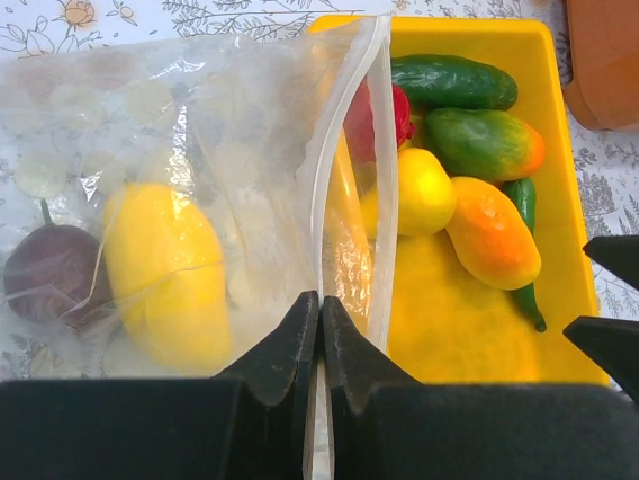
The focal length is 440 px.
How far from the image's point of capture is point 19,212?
27.5 cm

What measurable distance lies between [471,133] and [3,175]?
1.108ft

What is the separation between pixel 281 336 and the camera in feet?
0.335

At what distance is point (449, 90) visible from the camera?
372 mm

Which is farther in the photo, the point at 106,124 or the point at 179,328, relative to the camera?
the point at 106,124

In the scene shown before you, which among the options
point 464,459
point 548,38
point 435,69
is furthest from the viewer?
point 548,38

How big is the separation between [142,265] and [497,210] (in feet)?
0.920

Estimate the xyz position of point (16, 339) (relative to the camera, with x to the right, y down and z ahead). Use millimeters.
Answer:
(-187, 62, 270)

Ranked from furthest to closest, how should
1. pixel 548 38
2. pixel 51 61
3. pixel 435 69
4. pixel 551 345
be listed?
pixel 551 345 > pixel 548 38 > pixel 435 69 > pixel 51 61

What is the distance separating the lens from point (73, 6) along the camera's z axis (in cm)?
29.4

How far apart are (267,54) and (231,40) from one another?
0.130 feet

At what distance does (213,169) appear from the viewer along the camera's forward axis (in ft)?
0.998

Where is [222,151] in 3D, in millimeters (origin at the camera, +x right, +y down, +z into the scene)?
(-67, -61, 308)

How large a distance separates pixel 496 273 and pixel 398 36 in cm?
20.9

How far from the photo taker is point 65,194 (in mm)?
283

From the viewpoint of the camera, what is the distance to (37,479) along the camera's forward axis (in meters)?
0.029

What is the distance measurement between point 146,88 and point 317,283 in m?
0.234

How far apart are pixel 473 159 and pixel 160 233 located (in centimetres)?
25.8

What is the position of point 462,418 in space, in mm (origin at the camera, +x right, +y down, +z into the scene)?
(10, 13, 31)

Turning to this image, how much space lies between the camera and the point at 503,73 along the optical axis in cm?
40.3

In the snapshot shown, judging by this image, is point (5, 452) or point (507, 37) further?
point (507, 37)

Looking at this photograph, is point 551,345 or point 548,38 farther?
point 551,345

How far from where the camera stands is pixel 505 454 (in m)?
0.030
